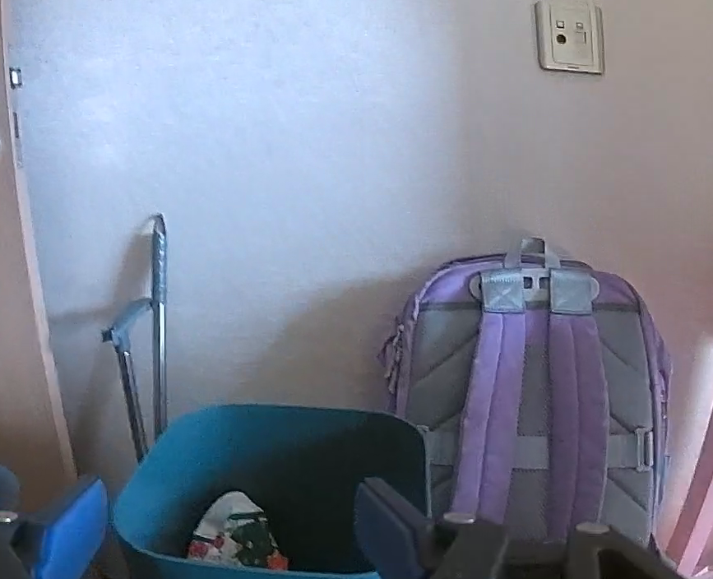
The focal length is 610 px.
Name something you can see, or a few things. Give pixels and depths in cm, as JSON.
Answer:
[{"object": "wrapper", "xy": [238, 532], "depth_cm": 51.4}]

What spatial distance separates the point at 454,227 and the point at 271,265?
23.8 centimetres

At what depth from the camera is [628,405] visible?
0.629 metres

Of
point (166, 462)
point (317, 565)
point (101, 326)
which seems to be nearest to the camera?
point (166, 462)

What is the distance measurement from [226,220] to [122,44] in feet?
0.910

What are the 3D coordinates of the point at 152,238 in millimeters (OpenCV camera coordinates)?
(-271, -72, 788)

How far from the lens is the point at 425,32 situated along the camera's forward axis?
2.258ft

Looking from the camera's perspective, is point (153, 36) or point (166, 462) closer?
point (166, 462)

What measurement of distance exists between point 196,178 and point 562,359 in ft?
1.635

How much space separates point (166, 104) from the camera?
73.7 centimetres

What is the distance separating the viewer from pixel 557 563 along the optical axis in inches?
3.31

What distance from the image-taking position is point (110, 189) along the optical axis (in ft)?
2.542

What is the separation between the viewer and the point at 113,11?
704 millimetres

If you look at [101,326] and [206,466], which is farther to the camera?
[101,326]

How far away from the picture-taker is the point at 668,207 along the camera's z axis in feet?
2.328

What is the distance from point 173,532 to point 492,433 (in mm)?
340

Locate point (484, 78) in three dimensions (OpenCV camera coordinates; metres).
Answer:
(0.161, -0.252, 0.697)

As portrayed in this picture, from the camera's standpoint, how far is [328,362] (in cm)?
81.5
